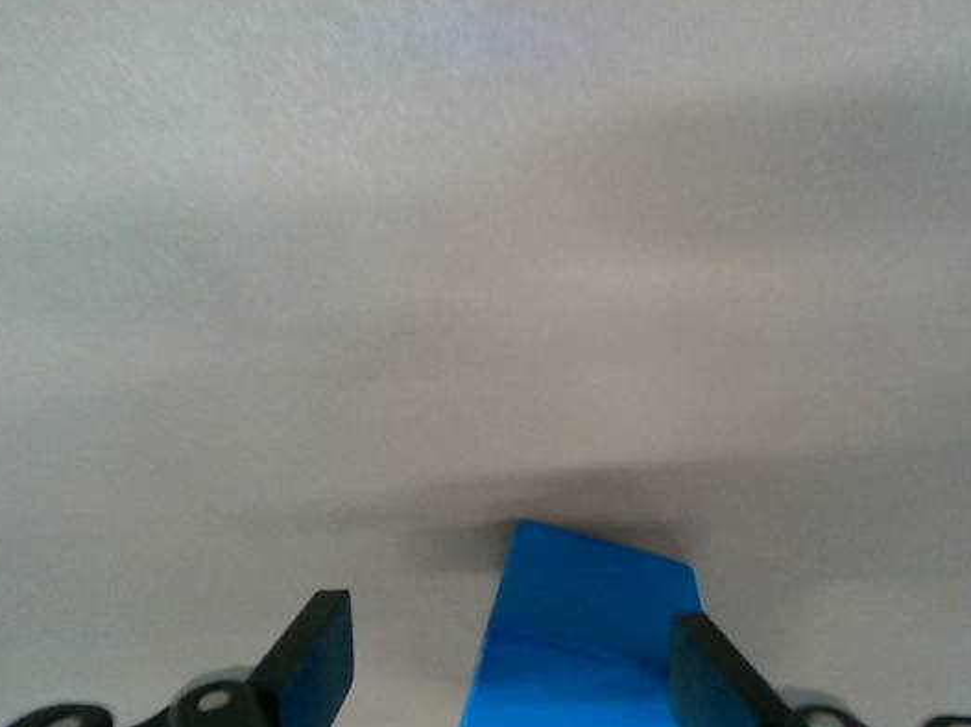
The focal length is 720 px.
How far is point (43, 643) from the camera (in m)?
0.219
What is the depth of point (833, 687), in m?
0.201
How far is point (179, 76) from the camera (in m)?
0.158
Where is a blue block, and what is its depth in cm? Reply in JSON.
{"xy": [569, 722], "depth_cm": 14.5}
